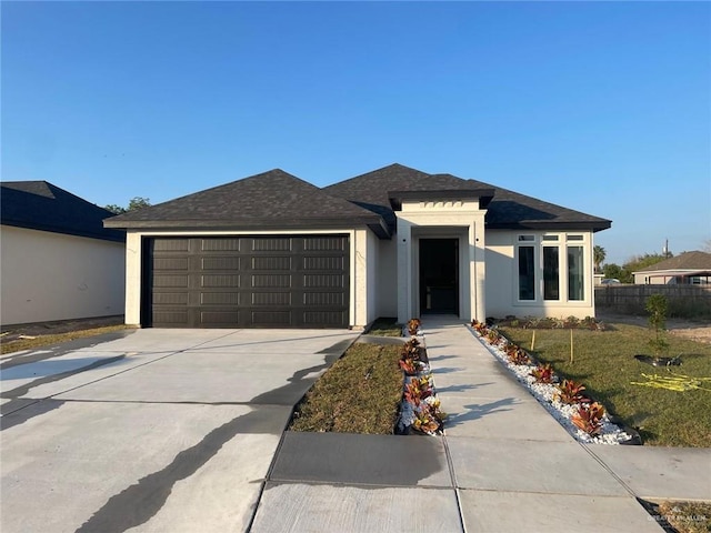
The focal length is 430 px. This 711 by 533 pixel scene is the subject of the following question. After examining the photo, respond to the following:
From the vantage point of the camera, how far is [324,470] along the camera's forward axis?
332cm

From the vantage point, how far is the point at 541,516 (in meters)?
2.73

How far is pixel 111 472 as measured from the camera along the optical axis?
3326 mm

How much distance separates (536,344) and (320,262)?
546 centimetres

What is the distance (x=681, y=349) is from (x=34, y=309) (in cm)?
1716

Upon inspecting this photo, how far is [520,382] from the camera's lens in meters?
6.02

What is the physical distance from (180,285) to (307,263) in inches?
137

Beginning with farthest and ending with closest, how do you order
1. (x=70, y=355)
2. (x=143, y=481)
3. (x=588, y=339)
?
(x=588, y=339)
(x=70, y=355)
(x=143, y=481)

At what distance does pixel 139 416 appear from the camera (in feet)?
14.5

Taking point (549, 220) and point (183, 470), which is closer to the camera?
point (183, 470)

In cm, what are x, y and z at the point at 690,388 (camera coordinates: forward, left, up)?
(572, -451, -164)

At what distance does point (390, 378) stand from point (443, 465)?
2.54 m

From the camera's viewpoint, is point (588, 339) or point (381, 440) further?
point (588, 339)

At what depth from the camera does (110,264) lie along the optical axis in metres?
16.0

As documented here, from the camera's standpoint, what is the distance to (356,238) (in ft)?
35.8

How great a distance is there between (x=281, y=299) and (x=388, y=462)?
787cm

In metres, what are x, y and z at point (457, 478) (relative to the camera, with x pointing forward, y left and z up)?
(3.22, -0.77, -1.60)

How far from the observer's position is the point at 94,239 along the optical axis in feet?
49.5

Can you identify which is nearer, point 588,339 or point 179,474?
point 179,474

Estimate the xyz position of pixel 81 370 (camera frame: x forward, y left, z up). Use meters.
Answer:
(6.46, 4.16, -1.58)

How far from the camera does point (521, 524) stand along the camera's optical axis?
8.66 feet

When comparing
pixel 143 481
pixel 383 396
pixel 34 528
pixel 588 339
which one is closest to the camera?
pixel 34 528

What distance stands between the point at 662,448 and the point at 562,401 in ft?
3.89
